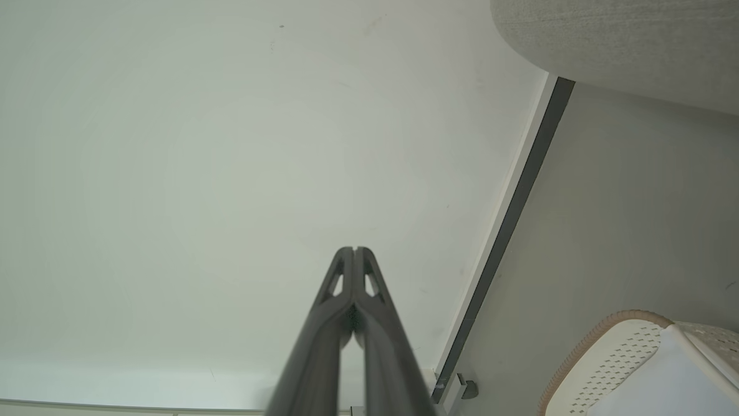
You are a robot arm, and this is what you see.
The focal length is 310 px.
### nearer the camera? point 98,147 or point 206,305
point 98,147

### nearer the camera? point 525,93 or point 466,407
point 525,93

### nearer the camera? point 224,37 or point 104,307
point 224,37

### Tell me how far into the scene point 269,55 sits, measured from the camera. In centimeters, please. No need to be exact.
approx. 58 cm

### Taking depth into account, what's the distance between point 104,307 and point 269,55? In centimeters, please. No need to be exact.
approx. 84 cm

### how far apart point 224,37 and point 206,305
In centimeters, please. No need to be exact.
approx. 68 cm

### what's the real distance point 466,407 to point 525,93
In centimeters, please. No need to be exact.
approx. 95 cm

